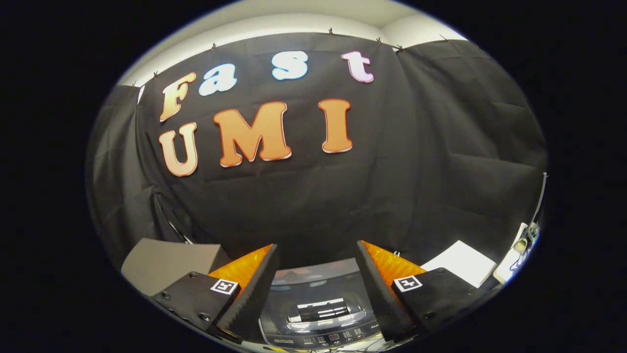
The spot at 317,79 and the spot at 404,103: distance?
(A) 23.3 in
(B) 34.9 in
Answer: A
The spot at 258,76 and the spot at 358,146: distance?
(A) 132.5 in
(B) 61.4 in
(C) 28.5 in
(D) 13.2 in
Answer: C
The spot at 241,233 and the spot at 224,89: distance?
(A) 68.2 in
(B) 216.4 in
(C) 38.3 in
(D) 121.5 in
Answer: C
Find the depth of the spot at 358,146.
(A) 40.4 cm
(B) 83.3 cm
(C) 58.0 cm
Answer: B
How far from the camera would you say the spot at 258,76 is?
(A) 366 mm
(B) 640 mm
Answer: B
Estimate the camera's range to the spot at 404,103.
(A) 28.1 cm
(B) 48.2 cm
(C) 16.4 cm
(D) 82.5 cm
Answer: D
